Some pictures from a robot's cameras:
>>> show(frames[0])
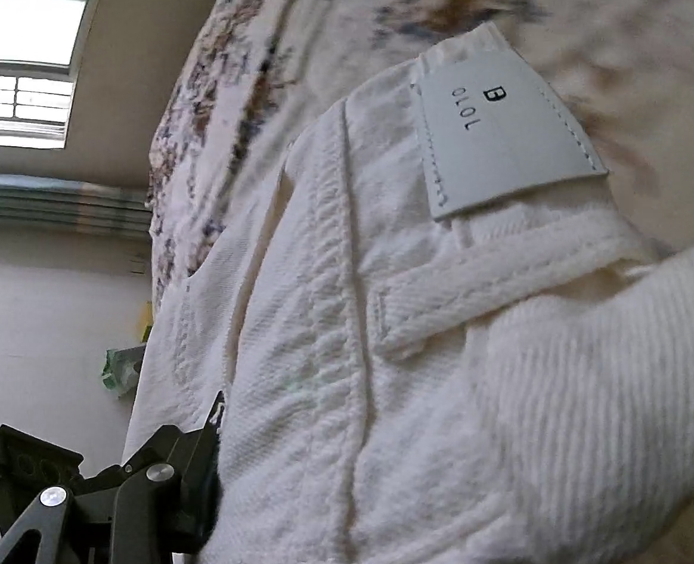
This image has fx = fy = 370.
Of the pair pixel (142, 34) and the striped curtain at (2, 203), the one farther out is the striped curtain at (2, 203).
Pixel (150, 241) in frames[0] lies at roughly 2.13m from the camera.
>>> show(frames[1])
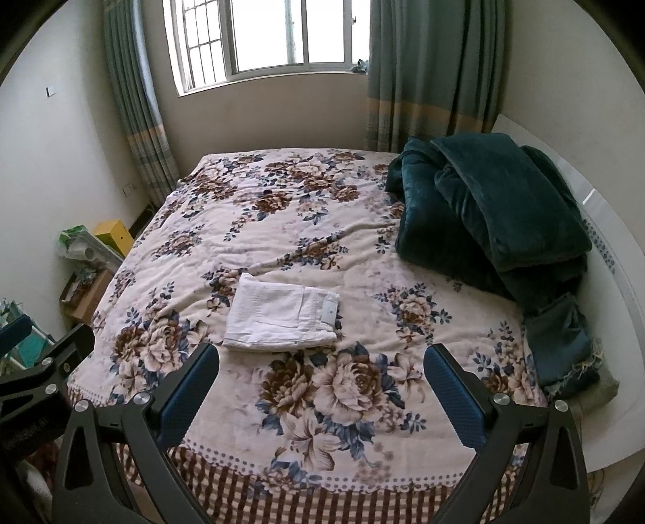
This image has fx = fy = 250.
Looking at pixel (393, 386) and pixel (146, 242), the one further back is pixel (146, 242).
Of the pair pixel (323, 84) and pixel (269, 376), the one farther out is pixel (323, 84).
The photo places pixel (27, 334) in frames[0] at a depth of 1.51m.
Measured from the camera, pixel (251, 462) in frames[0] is 0.09m away.
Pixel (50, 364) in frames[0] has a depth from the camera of 1.54m.
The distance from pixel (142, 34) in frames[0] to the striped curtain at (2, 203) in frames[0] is 1.34m.
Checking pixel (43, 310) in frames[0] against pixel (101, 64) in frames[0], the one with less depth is pixel (101, 64) in frames[0].
